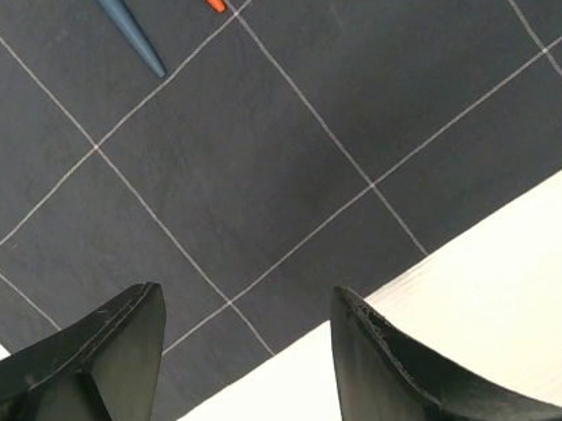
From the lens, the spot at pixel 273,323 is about 25.7 cm away.
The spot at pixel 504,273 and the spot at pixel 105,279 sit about 19.0 cm from each other.
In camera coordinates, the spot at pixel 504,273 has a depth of 24.2 cm.
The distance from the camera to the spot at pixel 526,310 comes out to 24.5 cm.
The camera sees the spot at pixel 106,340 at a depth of 9.6 cm.
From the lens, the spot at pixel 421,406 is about 6.6 cm away.
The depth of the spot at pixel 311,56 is 22.8 cm.
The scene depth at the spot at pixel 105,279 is 26.1 cm.
